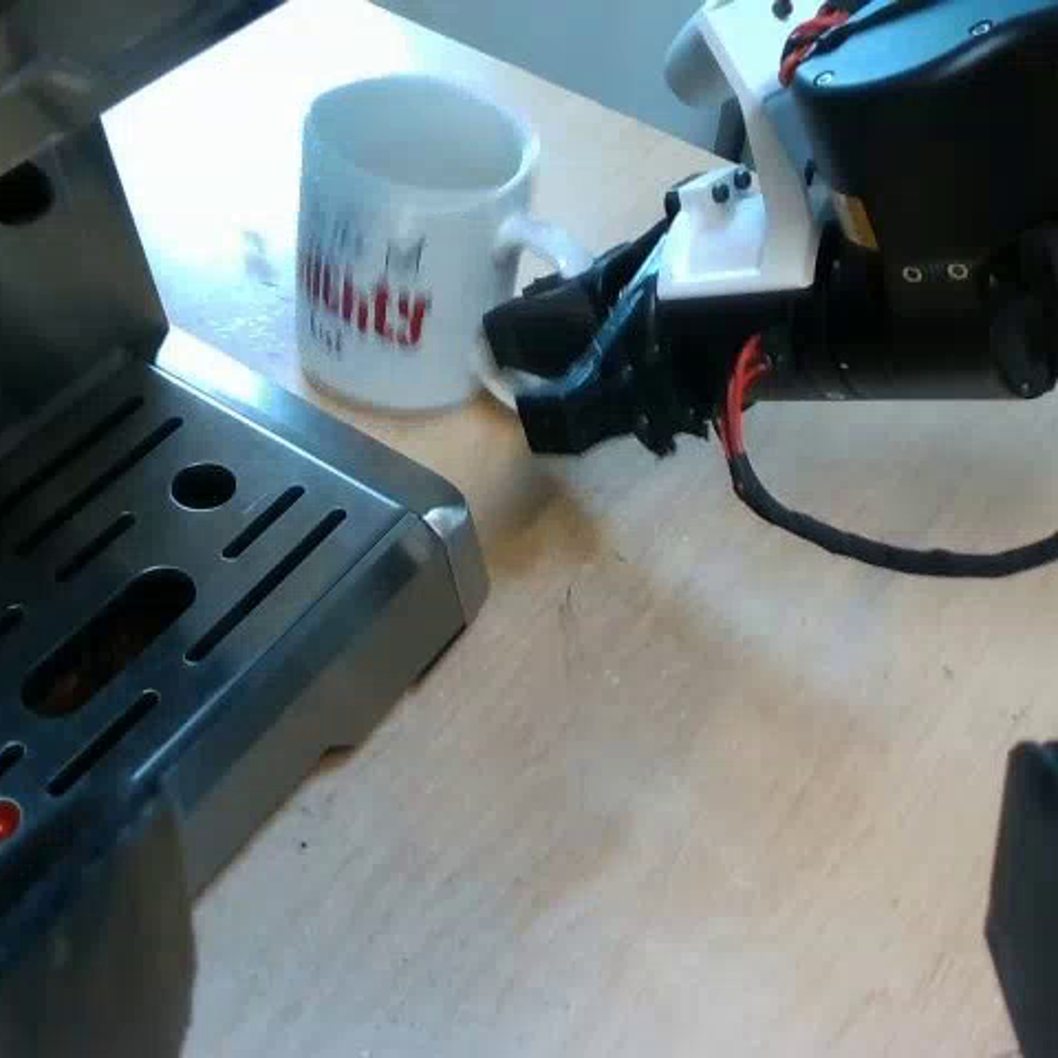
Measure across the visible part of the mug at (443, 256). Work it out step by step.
Real size ≈ 11.3 cm
Edges: (439, 405), (449, 81)
Apparent size = sqrt((449 - 439)^2 + (405 - 81)^2) = 324 px
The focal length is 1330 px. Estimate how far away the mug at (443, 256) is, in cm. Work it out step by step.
Depth = focal length * real size / apparent size = 1330 * 11.3 / 324 = 46.4 cm
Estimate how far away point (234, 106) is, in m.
0.61
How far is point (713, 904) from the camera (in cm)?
38.9
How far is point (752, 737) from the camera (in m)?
0.43
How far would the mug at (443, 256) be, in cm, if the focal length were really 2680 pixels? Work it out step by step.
Depth = focal length * real size / apparent size = 2680 * 11.3 / 324 = 93.5 cm
